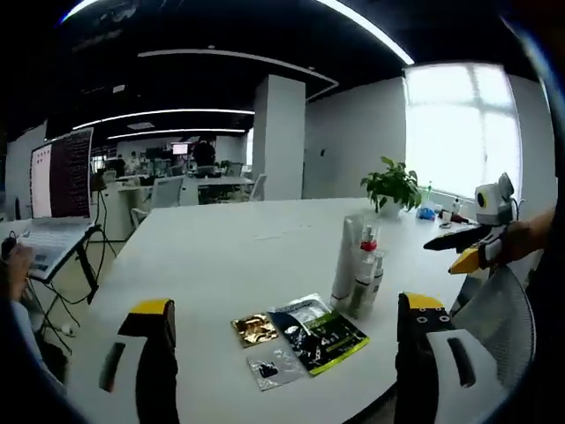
Operator: How far from the camera would you say point (x=311, y=103) is?
(1) 1.1 m
(2) 3.9 m
(3) 0.6 m
(4) 2.1 m
Robot: 2
Operator: From the camera's point of view, which is nearer: point (x=183, y=200) or point (x=263, y=170)?
(1) point (x=263, y=170)
(2) point (x=183, y=200)
Robot: 2
Operator: How far does point (x=280, y=340) sit from point (x=331, y=137)?
(1) 2.3 m
(2) 3.7 m
(3) 1.4 m
(4) 6.0 m
Robot: 2
Operator: How far does the camera sit from point (x=418, y=98)?
(1) 0.8 m
(2) 1.8 m
(3) 0.4 m
(4) 3.8 m
Robot: 2
